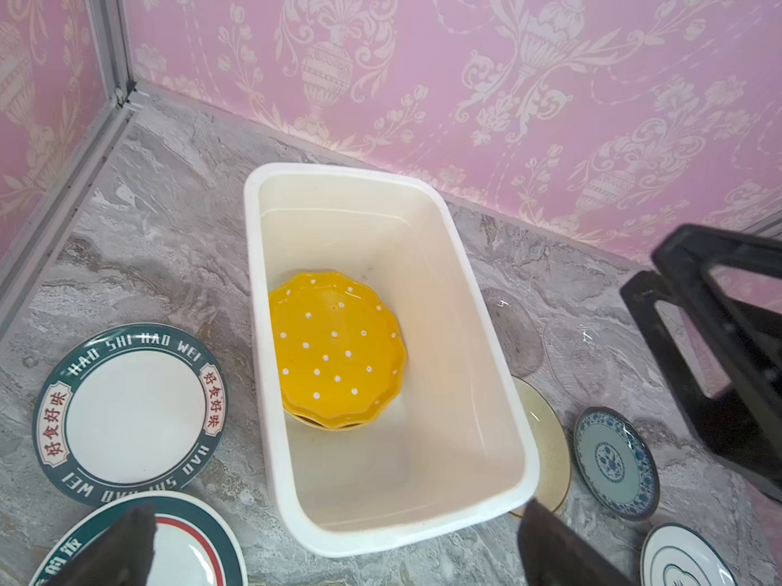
The gripper backs away from the white bin at x=375, y=487 by moving to the left.
For the white bin at x=375, y=487 versus the dotted yellow plate at x=338, y=340 in the camera frame, the vertical direction is down.
